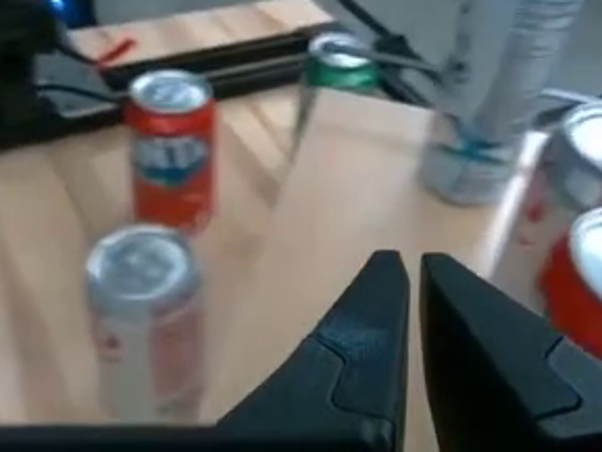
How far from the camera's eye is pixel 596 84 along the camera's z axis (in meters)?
2.449

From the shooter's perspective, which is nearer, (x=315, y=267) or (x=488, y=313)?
(x=488, y=313)

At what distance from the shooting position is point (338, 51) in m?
0.557

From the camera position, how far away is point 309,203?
0.387 metres

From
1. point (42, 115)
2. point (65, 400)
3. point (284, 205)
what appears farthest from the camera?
point (42, 115)

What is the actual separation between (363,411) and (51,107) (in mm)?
619

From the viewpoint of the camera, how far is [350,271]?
13.83 inches

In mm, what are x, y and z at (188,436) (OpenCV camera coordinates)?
(-6, 11, 38)

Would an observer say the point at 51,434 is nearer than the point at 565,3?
Yes

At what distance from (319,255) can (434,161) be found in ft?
0.295

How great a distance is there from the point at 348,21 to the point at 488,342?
8.807 feet

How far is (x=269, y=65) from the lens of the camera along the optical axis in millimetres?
746

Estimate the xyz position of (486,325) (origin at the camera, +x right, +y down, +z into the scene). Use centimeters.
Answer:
(2.2, 1.2, 7.8)

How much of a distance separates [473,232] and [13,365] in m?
0.308

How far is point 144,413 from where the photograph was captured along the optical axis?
424 millimetres

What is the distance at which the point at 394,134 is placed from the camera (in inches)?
17.40

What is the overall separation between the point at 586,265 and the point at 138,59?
596mm

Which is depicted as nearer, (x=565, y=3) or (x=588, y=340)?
(x=588, y=340)

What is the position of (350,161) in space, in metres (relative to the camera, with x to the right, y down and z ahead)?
(0.032, -0.040, 0.418)

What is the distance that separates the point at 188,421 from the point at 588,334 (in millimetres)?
312

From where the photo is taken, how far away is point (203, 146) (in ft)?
1.647

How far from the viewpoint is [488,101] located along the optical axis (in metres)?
0.342

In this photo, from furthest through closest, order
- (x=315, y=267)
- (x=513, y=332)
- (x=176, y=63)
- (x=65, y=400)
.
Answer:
1. (x=176, y=63)
2. (x=65, y=400)
3. (x=315, y=267)
4. (x=513, y=332)
